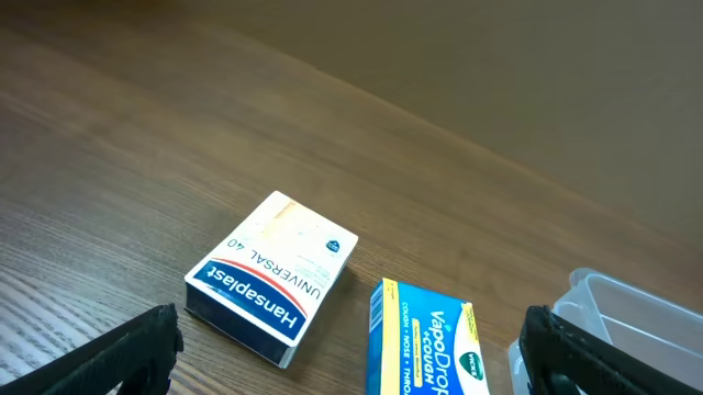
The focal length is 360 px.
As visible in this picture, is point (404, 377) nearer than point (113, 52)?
Yes

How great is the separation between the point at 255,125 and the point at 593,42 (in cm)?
46.5

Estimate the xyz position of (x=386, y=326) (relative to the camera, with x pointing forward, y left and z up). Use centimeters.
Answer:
(24.8, -2.3, -8.9)

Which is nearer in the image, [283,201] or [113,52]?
[283,201]

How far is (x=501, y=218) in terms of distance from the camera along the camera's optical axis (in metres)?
0.466

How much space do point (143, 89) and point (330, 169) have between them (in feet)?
0.760

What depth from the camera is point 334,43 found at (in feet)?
1.896

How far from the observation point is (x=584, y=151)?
1.862 ft

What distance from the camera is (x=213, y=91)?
45.3cm

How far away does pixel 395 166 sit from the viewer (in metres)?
0.473

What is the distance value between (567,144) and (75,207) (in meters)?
0.636

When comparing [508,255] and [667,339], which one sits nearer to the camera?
[667,339]

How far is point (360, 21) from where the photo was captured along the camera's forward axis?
0.548 m

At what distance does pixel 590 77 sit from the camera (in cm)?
50.5

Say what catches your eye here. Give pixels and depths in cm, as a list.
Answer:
- white Hansaplast box [275,278]: 23.2 cm

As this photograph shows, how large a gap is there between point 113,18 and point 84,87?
0.201 metres

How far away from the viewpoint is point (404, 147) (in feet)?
1.711

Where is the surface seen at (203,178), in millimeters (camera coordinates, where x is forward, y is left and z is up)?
(334, 140, 19)
